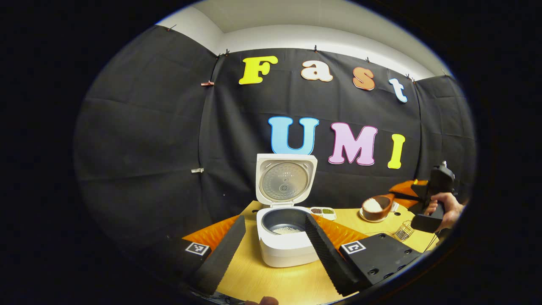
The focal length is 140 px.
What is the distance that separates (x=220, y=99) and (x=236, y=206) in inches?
38.05

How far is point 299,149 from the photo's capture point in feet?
2.889

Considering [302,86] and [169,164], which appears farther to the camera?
[302,86]

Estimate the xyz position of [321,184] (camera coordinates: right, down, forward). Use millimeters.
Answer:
(341, 219, 866)

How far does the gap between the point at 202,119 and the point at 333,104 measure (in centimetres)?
95.8

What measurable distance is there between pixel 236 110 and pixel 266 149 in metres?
0.391

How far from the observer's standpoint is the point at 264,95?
0.874 metres

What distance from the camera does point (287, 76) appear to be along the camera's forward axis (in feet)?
2.717

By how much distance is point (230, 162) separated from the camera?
955 millimetres

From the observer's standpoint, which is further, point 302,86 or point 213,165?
point 213,165

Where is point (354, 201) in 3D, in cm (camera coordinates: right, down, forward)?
(59.8, 37.5, 80.1)

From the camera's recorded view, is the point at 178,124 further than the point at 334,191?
No

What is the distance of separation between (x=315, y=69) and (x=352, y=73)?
30.5 centimetres

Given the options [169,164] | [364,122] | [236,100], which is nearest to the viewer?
[169,164]

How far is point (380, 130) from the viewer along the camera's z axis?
0.717m

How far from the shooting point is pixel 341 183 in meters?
0.834

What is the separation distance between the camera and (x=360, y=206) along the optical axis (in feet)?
2.544

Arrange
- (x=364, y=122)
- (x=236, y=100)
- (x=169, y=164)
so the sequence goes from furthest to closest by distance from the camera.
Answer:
(x=236, y=100) → (x=364, y=122) → (x=169, y=164)

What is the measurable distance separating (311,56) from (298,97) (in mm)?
469

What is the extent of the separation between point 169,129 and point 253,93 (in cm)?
64.0

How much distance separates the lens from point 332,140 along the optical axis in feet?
2.734

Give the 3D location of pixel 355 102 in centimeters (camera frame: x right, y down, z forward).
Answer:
(60.2, -43.9, 76.1)

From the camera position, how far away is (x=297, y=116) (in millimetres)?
858
